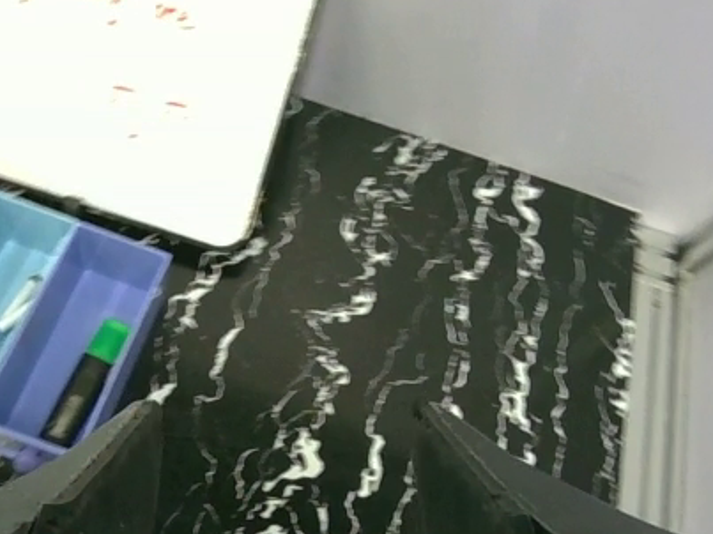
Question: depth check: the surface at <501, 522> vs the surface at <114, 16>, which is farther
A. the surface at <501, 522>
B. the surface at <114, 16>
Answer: B

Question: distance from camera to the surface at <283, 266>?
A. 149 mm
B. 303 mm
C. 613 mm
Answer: C

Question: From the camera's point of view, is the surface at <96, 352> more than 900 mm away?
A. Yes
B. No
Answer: B

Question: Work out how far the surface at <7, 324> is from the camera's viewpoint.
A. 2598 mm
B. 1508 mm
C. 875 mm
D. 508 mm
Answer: D

